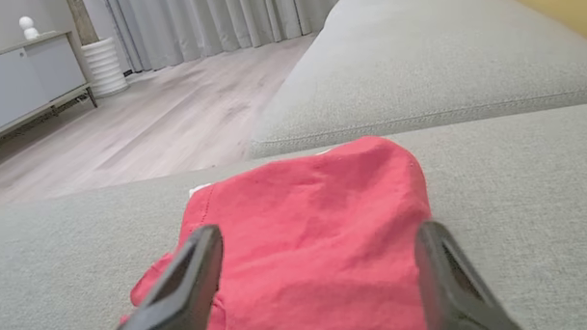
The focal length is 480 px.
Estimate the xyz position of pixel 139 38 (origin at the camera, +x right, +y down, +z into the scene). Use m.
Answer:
(-1.246, -1.020, 3.982)

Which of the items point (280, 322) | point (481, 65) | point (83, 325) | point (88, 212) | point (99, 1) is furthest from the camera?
point (99, 1)

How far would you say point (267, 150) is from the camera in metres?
0.700

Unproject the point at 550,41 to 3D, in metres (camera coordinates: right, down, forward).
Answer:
(0.402, -0.192, 0.739)

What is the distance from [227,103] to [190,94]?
0.523m

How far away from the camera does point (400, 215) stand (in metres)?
0.237

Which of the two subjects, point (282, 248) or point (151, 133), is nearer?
point (282, 248)

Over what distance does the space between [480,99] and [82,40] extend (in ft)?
10.683

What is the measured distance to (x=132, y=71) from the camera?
408.1cm

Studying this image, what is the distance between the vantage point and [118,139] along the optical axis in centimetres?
227.0

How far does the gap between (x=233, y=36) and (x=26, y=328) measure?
371.9 centimetres

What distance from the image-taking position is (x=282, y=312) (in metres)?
0.201

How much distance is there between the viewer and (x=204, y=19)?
384.1 centimetres

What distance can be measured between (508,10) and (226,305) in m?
0.995

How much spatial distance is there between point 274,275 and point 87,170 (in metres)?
1.927

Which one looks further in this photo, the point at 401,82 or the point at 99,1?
the point at 99,1

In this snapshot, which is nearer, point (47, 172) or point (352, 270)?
point (352, 270)

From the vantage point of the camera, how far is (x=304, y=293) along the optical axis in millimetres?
205

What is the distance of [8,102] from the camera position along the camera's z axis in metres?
2.457

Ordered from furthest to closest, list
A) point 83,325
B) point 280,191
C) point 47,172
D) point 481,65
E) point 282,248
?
point 47,172, point 481,65, point 83,325, point 280,191, point 282,248

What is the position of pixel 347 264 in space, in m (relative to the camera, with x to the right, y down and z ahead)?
(0.025, 0.046, 0.214)

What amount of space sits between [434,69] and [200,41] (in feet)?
11.280

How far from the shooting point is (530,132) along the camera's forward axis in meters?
0.400
